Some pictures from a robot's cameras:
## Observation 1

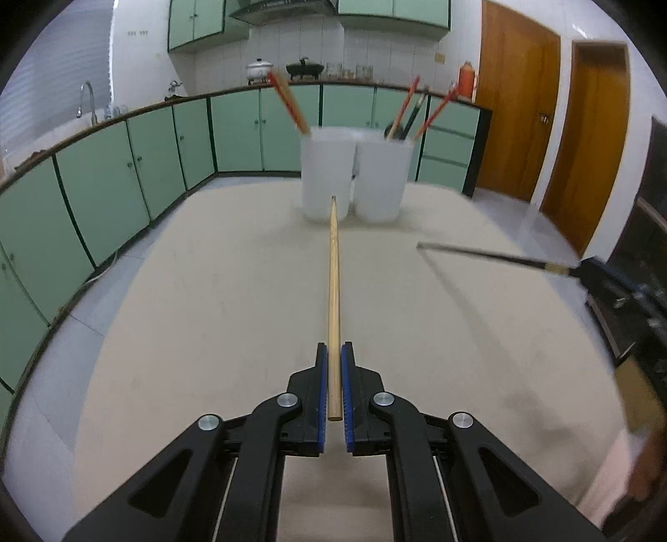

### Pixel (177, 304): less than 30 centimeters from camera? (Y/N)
Y

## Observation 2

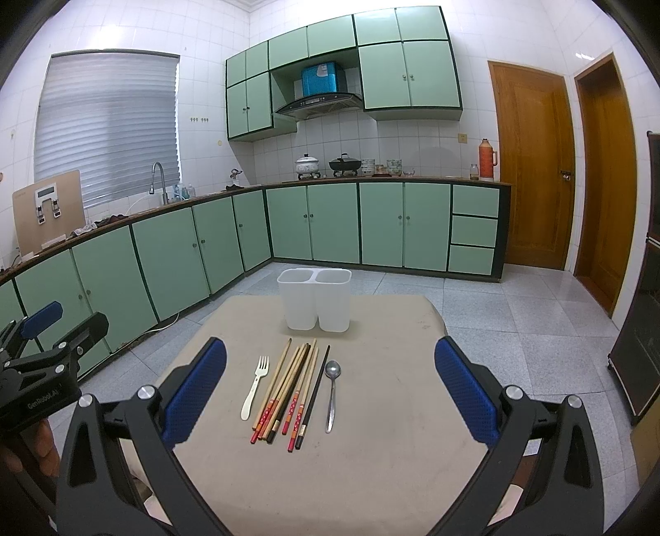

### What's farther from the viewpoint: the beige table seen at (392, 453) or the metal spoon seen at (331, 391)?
The metal spoon is further.

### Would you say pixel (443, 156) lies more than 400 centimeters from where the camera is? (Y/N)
N

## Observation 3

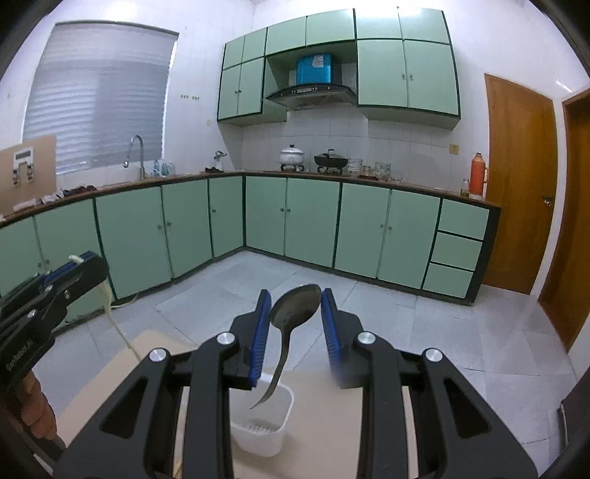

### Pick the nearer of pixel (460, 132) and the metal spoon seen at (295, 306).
The metal spoon seen at (295, 306) is nearer.

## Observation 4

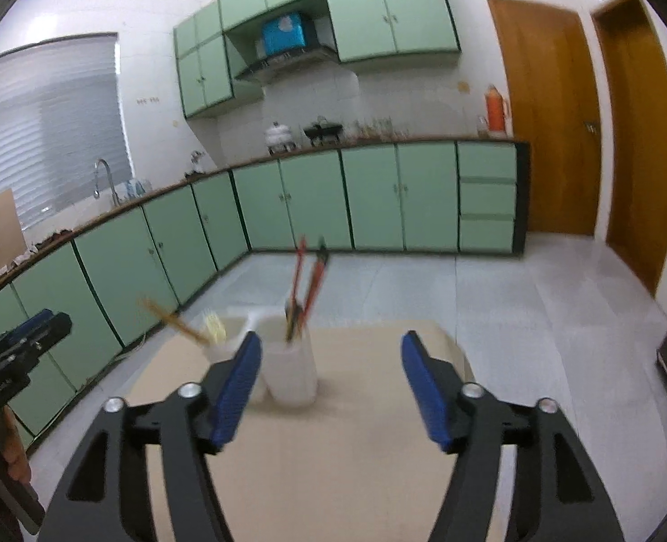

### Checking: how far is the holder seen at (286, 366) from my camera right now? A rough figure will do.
Roughly 33 centimeters.

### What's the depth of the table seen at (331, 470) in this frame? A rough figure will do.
That's 27 centimeters.

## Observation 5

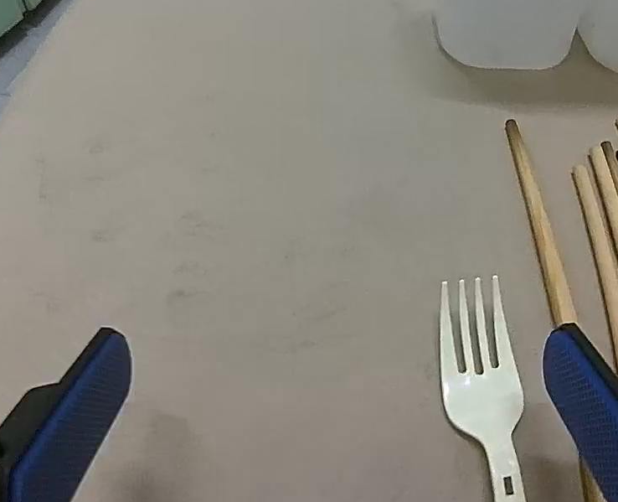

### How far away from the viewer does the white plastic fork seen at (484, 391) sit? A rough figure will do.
About 14 centimeters.

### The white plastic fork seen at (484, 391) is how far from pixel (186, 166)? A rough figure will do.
14 centimeters or so.

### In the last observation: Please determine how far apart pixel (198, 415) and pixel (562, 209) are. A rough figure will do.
Around 14 centimeters, point to point.

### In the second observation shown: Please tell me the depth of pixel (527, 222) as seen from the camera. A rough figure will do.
The camera is 188 centimeters from pixel (527, 222).

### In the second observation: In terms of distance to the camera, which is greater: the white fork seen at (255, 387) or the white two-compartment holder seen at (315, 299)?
The farther one is the white two-compartment holder.

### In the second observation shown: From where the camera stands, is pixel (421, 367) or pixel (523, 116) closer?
I'd say pixel (421, 367).

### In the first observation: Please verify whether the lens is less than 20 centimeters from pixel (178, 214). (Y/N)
N

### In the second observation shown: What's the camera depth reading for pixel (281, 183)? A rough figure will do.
Estimated at 225 centimeters.

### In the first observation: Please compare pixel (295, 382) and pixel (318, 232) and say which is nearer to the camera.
Looks like pixel (295, 382).

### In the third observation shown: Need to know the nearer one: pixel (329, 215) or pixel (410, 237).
The closer one is pixel (410, 237).

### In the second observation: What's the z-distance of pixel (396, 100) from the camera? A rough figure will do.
Estimated at 162 centimeters.

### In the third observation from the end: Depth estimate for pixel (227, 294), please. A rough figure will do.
The camera is 150 centimeters from pixel (227, 294).

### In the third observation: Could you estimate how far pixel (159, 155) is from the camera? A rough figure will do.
That's 170 centimeters.

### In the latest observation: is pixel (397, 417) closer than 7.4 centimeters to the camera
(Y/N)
N

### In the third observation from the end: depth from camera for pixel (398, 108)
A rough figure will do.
It's roughly 131 centimeters from the lens.

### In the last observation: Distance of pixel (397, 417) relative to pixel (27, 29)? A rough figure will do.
Roughly 159 centimeters in a straight line.

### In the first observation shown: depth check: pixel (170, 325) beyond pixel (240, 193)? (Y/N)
N

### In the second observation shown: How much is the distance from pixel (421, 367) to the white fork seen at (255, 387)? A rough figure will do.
Looks like 30 centimeters.

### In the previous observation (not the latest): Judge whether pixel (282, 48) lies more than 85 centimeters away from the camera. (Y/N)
Y

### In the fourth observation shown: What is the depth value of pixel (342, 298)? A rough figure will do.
153 centimeters, roughly.

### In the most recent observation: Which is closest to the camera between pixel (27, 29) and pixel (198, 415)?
The closer one is pixel (198, 415).

